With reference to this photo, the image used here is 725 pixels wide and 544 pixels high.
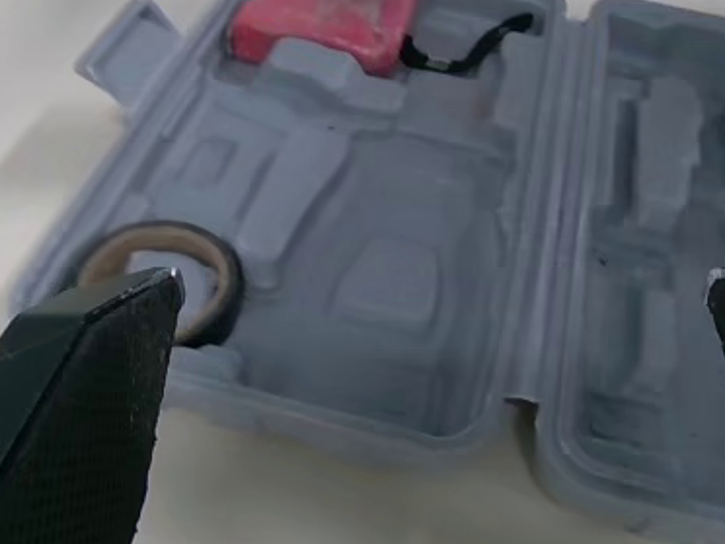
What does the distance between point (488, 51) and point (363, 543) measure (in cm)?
17.4

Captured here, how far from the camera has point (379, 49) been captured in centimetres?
25.4

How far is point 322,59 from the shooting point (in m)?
0.25

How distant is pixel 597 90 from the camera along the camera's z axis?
0.815ft

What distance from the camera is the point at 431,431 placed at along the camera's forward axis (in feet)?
0.63

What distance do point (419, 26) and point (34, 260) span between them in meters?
0.16

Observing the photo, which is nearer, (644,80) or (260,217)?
(260,217)

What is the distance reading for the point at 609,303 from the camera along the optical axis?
0.21 meters

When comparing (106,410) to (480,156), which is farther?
(480,156)

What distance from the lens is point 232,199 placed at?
22.5cm

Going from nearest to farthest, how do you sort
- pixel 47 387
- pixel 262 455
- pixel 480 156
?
pixel 47 387
pixel 262 455
pixel 480 156

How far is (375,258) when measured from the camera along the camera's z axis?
0.22 m

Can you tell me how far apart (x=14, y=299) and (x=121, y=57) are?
0.09 meters

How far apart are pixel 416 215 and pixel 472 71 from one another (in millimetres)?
70

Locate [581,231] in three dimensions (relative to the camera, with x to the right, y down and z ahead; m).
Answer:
(0.060, -0.011, 0.211)

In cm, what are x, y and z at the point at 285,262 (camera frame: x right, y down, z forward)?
(-2.1, -0.3, 21.1)

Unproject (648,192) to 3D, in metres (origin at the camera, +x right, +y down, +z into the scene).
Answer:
(0.084, -0.024, 0.225)

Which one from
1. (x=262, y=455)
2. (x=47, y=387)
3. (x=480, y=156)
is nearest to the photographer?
(x=47, y=387)

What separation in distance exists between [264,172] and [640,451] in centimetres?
13.0

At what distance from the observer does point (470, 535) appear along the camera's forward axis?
187 mm

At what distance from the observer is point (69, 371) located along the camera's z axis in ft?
0.23

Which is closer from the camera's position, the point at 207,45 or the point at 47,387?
the point at 47,387

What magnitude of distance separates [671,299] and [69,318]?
17.8cm
